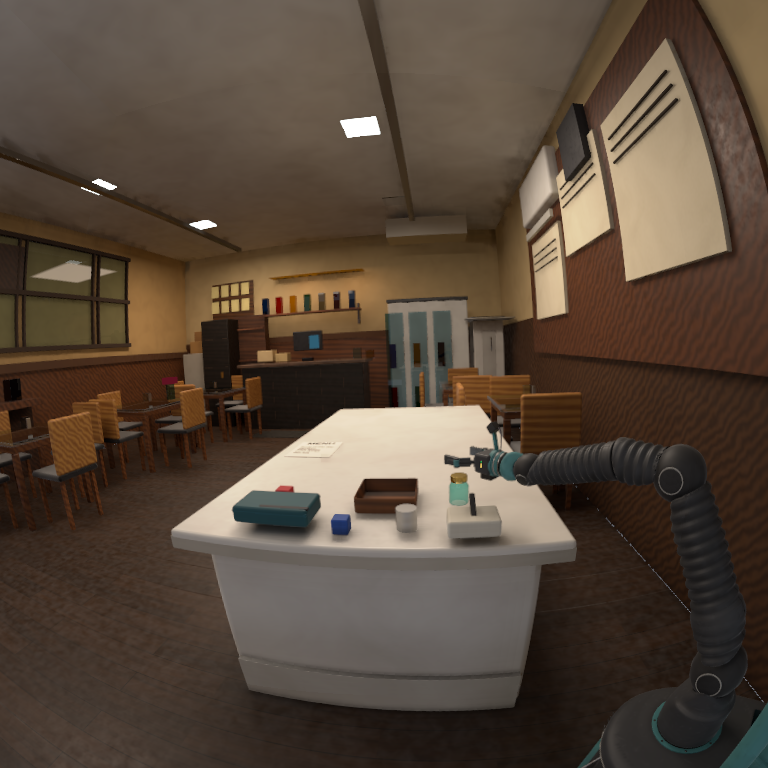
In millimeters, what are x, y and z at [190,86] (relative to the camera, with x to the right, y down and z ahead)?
(-1378, -2119, 2022)

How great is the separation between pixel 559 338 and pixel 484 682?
2.970m

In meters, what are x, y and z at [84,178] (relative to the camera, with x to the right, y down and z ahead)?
(-3.089, -2.120, 2.870)

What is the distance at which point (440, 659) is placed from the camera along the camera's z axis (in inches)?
40.05

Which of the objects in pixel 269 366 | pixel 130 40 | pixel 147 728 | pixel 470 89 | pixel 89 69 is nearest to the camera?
pixel 147 728

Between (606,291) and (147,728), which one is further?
(606,291)

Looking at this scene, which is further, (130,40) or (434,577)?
(130,40)

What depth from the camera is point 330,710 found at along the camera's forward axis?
40.98 inches

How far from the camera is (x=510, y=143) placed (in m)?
3.253

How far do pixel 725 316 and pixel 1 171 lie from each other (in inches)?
210.12

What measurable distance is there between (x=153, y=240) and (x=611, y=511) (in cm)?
689.8

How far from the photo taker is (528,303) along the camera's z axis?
178.04 inches

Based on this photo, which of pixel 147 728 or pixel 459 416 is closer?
pixel 147 728

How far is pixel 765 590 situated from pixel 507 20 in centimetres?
306.4

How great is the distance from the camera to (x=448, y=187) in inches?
176.68

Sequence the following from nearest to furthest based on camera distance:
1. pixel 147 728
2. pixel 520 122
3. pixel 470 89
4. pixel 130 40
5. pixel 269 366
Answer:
pixel 147 728 → pixel 130 40 → pixel 470 89 → pixel 520 122 → pixel 269 366

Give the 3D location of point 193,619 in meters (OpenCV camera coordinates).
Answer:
(-0.910, 1.125, 1.508)

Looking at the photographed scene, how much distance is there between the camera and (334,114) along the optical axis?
2739mm

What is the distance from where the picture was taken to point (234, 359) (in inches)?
256.63

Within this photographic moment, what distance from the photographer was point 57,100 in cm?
161.2

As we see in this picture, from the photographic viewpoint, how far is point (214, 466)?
4.105 meters

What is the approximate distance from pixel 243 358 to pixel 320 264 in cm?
215.6

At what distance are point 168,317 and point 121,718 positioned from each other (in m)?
7.006
